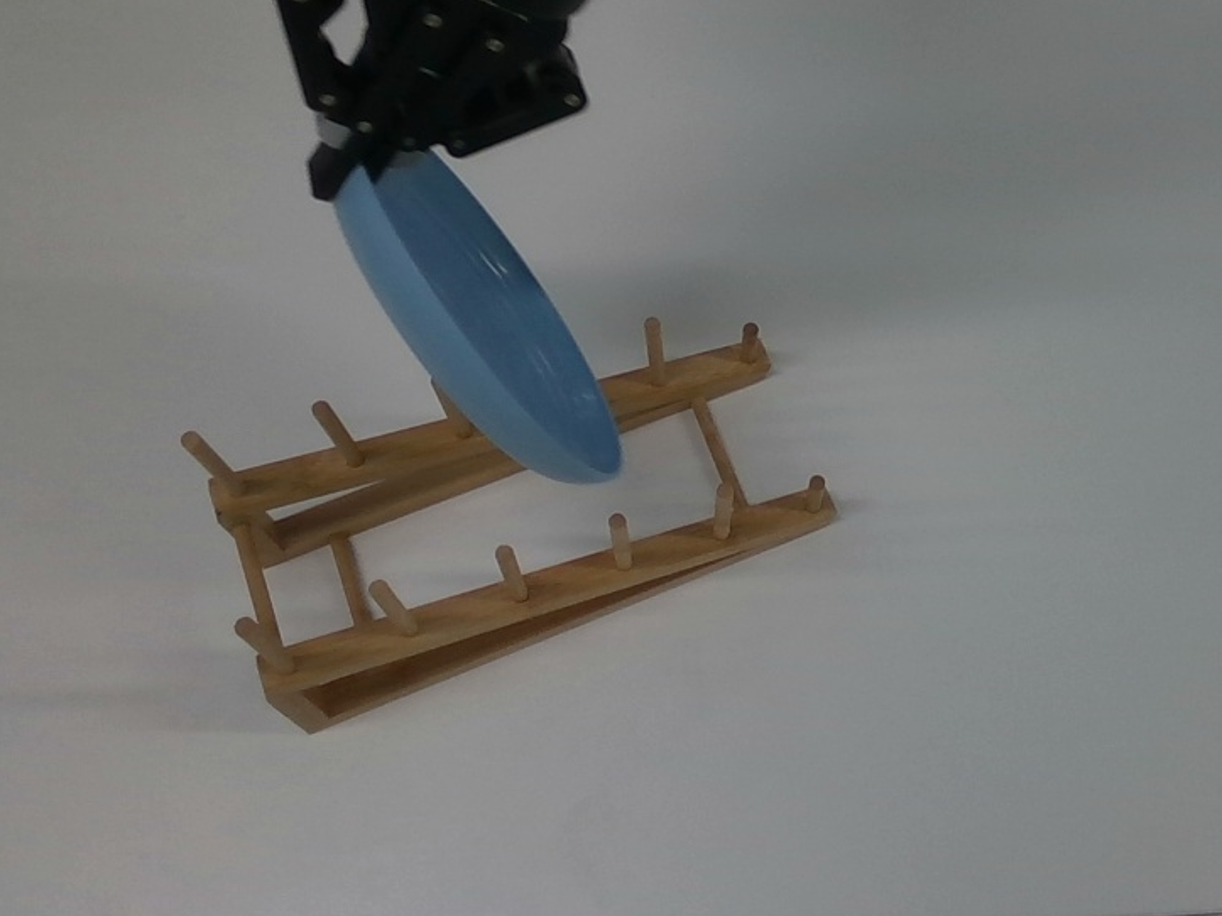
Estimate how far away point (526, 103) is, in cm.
57.7
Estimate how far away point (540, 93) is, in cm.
57.5
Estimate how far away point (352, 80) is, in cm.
56.1
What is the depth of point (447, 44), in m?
0.547
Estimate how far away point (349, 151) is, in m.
0.572
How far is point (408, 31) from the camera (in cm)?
52.7
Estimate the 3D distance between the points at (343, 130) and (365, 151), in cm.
1.5
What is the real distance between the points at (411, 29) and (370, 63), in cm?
3.1
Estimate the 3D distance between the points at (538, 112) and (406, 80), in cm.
5.5
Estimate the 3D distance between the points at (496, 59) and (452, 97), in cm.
2.4
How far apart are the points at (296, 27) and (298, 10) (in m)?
0.007
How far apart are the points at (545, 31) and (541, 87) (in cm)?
2.8
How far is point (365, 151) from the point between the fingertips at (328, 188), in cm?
2.7
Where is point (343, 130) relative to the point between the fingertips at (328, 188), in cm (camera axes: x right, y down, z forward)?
1.4, -1.9, -2.8
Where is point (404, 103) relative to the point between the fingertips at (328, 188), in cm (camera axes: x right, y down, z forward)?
3.4, -3.1, -1.8
